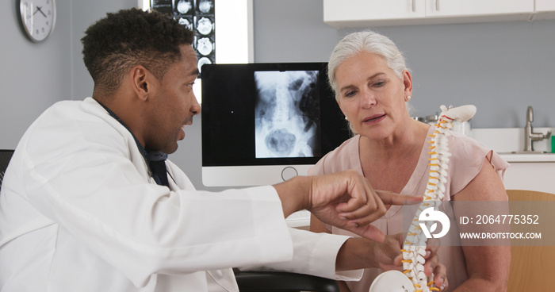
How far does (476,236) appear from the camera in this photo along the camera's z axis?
1308 mm

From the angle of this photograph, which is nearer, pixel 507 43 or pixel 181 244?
pixel 181 244

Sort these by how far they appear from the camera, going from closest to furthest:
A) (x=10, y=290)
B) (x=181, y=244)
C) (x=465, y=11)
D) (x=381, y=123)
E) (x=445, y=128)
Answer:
1. (x=181, y=244)
2. (x=10, y=290)
3. (x=445, y=128)
4. (x=381, y=123)
5. (x=465, y=11)

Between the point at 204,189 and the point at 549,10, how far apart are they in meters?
2.38

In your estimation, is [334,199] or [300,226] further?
[300,226]

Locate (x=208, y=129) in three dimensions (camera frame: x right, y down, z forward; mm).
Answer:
(-272, -64, 2100)

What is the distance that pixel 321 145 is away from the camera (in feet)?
6.88

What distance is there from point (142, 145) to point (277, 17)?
264 centimetres

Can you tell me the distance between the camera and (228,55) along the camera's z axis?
3537mm

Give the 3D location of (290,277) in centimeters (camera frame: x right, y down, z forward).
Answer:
(3, 30, 119)

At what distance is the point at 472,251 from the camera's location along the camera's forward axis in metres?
1.30

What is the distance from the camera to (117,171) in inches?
30.2

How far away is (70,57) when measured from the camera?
365cm

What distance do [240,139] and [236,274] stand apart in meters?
0.91

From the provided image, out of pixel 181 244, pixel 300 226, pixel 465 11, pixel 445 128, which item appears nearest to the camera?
pixel 181 244

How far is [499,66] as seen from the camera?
3.38 metres

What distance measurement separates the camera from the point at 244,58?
3.56 metres

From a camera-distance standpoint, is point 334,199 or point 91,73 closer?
point 334,199

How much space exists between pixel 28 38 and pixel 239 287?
2.46m

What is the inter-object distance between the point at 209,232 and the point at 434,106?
116 inches

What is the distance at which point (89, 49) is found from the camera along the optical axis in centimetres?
111

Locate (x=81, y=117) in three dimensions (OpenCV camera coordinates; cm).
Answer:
(-33, -5, 89)

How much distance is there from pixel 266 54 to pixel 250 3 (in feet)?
1.16
